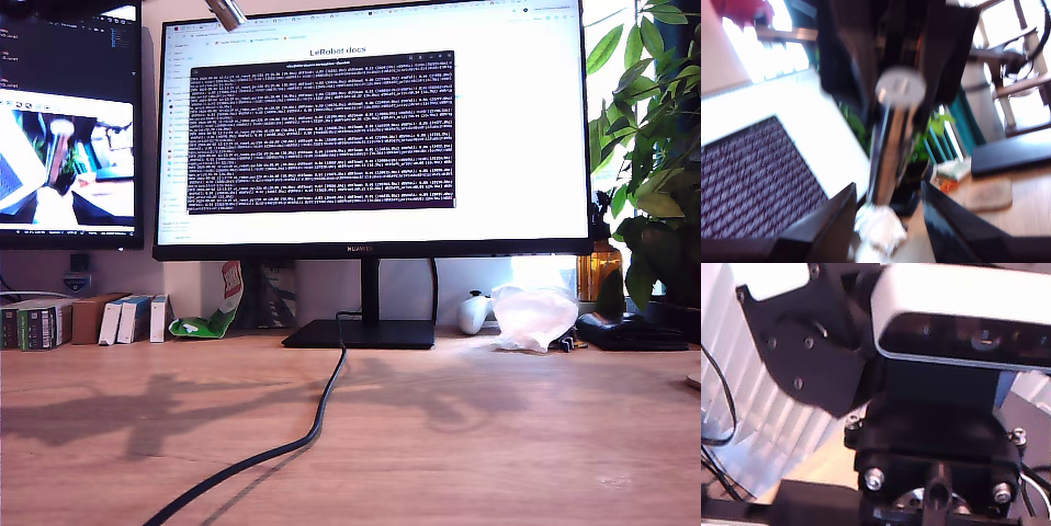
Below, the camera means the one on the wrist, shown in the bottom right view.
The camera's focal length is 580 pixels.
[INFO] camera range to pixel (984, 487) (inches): 8
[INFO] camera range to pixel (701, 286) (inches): 50
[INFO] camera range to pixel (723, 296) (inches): 50
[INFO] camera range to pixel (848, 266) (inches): 11
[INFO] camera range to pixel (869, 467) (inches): 8
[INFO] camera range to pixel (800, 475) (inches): 23
